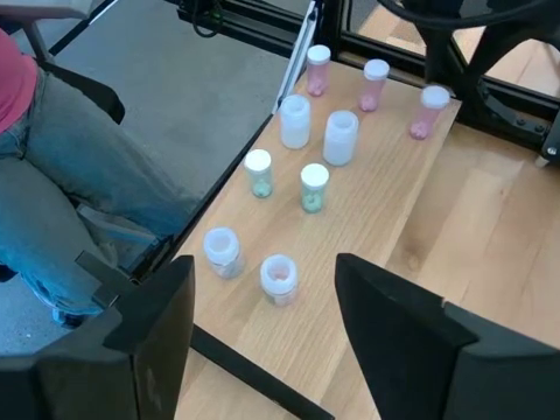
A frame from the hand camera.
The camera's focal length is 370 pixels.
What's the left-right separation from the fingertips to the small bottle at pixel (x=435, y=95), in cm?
Should be 19.6 cm to the right.
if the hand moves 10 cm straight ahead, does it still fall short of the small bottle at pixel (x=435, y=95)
Yes
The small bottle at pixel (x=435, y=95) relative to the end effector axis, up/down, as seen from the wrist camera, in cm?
Estimate: 3.0 cm up.
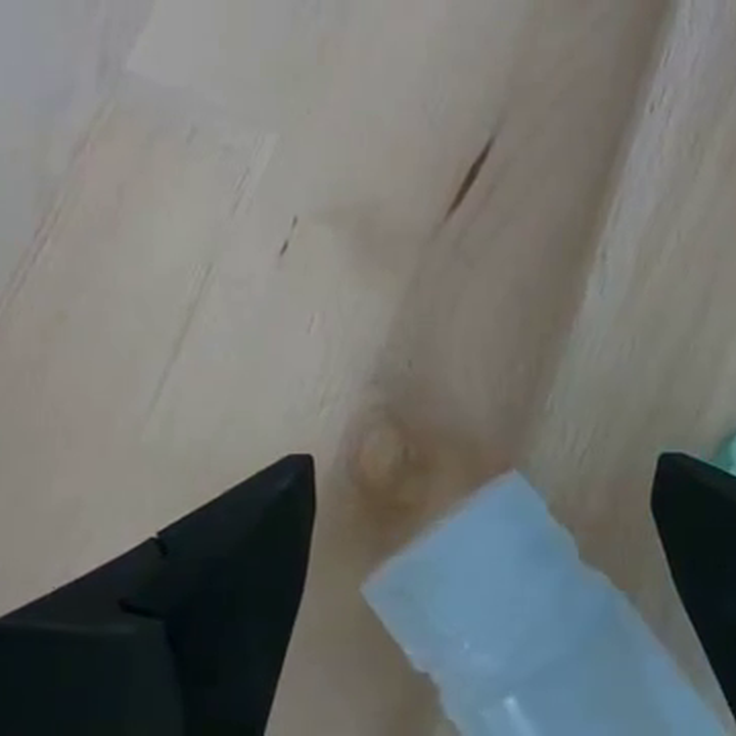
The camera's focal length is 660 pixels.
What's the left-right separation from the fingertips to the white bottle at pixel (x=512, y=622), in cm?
Should be 0.6 cm to the right.
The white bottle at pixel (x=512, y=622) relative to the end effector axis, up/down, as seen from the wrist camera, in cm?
Estimate: 2.8 cm down.
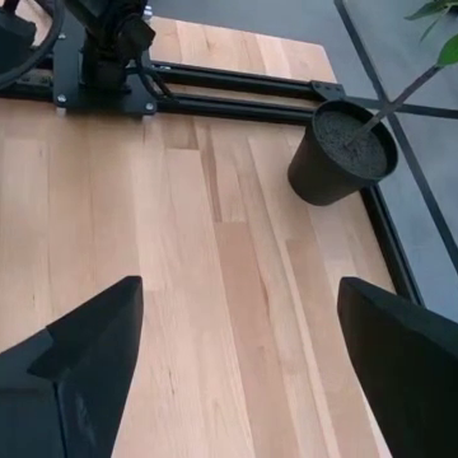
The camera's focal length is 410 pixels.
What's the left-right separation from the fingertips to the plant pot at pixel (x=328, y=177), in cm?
Should be 14.3 cm to the right.
